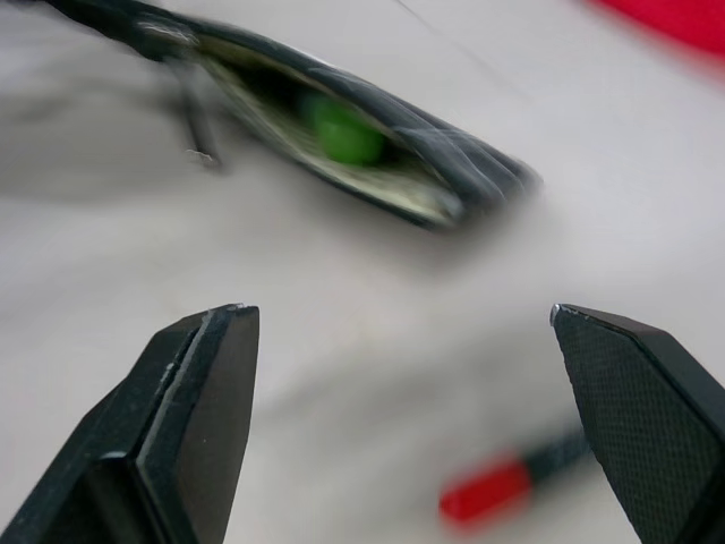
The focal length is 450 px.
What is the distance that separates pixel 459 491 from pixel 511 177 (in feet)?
0.428

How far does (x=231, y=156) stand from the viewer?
0.714 feet

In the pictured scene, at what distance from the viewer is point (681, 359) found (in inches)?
2.73

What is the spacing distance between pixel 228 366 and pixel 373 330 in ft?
0.326

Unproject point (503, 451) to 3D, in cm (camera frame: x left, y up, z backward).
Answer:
(-4.8, -5.8, -14.4)

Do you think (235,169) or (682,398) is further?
(235,169)

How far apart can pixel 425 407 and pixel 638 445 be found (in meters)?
0.086

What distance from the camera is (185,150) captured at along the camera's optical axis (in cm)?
21.9

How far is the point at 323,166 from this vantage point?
20.4cm

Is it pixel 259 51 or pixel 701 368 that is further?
pixel 259 51

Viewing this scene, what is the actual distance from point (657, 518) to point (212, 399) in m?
0.070

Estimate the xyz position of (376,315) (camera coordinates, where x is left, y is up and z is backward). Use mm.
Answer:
(-8, -17, -174)

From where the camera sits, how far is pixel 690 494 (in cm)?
6.1

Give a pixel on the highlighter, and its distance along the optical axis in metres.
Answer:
[341, 129], 0.201 metres

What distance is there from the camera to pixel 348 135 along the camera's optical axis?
0.660 feet

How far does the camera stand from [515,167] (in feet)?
0.668

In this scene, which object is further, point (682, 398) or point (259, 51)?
point (259, 51)

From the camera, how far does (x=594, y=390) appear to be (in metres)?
0.084
